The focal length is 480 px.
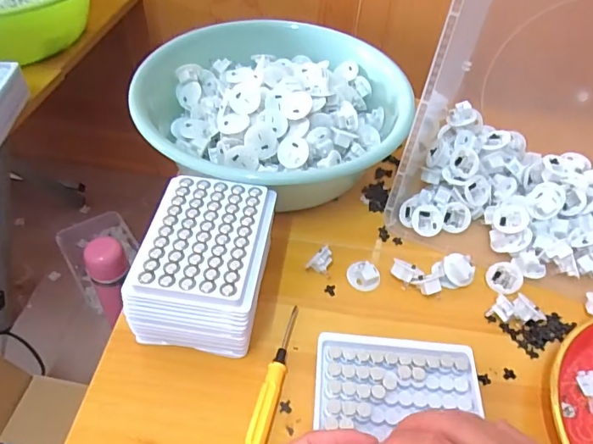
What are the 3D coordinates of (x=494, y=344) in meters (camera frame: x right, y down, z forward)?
(0.180, 0.111, 0.436)

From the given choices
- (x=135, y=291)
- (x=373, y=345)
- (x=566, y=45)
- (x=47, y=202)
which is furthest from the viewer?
(x=47, y=202)

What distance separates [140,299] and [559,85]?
0.46 metres

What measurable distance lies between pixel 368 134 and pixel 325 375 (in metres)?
0.26

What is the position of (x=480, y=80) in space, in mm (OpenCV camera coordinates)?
(198, -152, 515)

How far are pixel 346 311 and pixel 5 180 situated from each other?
0.66 metres

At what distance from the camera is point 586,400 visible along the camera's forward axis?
1.315 ft

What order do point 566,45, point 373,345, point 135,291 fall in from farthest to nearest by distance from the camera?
point 566,45, point 373,345, point 135,291

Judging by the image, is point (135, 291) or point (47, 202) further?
point (47, 202)

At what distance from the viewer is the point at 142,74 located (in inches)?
18.97

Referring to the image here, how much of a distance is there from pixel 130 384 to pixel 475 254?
0.35 metres

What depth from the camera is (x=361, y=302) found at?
0.46 meters

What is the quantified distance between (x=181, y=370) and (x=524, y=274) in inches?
13.22

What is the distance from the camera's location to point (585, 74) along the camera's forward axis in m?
0.48

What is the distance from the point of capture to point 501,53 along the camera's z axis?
0.49 metres

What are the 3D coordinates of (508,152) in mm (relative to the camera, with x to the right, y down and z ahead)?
(231, -75, 522)

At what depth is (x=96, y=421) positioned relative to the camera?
0.36 metres

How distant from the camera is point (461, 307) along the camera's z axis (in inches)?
18.13

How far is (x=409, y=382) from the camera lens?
38.5 cm

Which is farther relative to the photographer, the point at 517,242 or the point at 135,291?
the point at 517,242

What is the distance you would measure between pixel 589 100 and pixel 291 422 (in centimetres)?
43.2

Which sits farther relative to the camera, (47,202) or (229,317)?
(47,202)

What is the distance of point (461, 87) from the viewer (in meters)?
0.52
